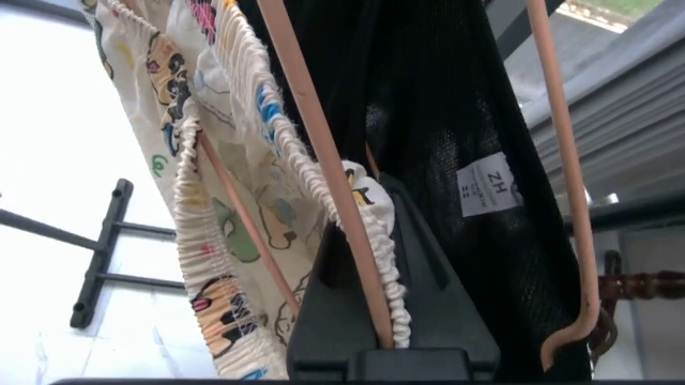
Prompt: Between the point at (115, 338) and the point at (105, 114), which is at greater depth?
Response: the point at (105, 114)

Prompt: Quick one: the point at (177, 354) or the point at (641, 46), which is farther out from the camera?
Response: the point at (177, 354)

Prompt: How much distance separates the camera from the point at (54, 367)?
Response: 856 millimetres

